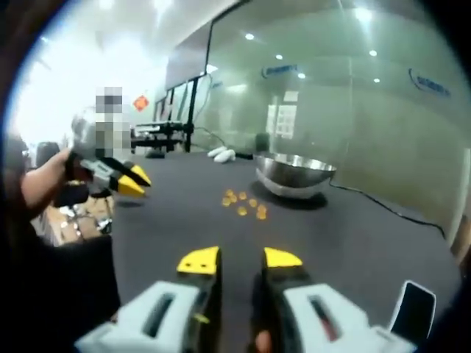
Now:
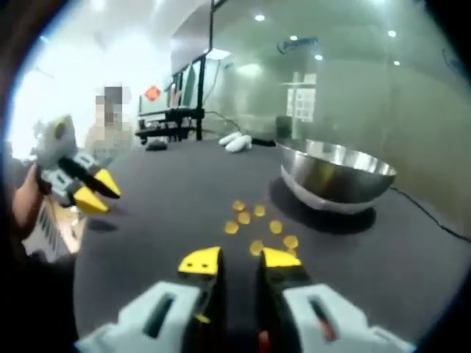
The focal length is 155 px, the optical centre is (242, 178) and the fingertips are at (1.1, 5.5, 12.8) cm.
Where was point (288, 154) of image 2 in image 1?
[261, 160]
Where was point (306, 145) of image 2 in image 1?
[275, 155]
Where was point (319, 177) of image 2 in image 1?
[281, 174]
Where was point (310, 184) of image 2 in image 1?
[275, 178]
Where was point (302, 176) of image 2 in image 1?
[270, 173]
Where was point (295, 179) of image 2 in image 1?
[265, 176]
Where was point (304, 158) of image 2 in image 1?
[272, 162]
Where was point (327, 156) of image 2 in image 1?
[289, 162]
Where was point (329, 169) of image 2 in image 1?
[288, 169]
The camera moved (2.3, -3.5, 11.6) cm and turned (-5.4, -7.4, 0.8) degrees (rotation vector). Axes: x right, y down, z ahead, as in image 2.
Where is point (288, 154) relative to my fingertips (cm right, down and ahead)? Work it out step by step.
Match in image 1: (261, 160)
Lens distortion: too large to triangulate
Estimated depth ≈ 17.6 cm
Right of the camera ≈ 5.5 cm
Down from the camera ≈ -2.9 cm
From the fingertips = (right, down, depth) − fingertips = (5.5, -2.9, 17.6) − (1.1, 5.5, 12.8) = (4.4, -8.4, 4.8) cm
Is that point where the fingertips would close? no
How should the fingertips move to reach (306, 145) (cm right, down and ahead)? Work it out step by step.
Match in image 1: (275, 155)
Lens distortion: small
With the camera's turn undone = (275, 155) rotated by (5.4, 7.4, -0.8) degrees = (297, 138)
Parallax in x = 297 − 306 = -9 px, too small to triangulate
Estimated depth ≈ 28.0 cm
Right of the camera ≈ 12.6 cm
Down from the camera ≈ -6.3 cm
From the fingertips = (right, down, depth) − fingertips = (12.6, -6.3, 28.0) − (1.1, 5.5, 12.8) = (11.5, -11.8, 15.2) cm
Is that point where the fingertips would close? no
